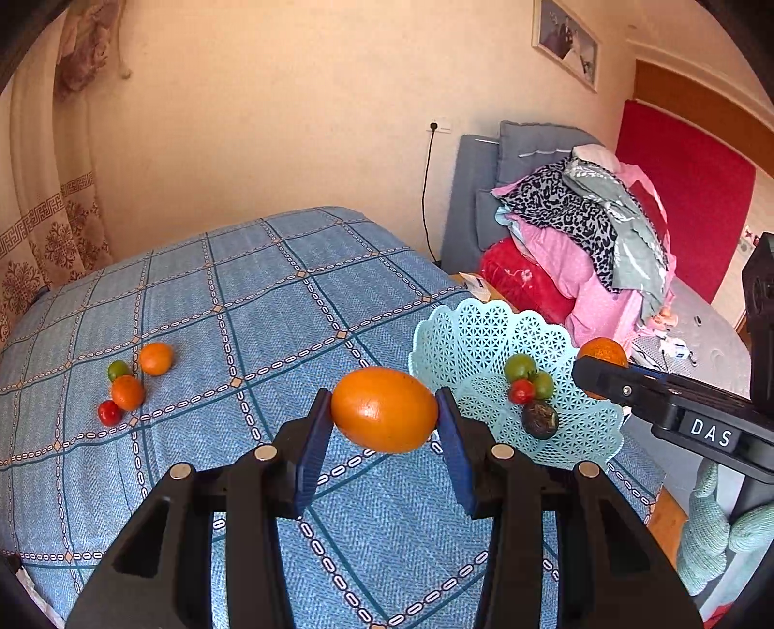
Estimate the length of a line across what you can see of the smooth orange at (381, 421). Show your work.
Physical span ≈ 3.3 cm
Edges: (377, 451), (391, 368)
Span in the image = √((391 - 377)² + (451 - 368)²) = 84 px
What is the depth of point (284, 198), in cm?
112.3
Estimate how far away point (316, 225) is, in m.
0.536
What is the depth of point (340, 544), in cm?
17.1
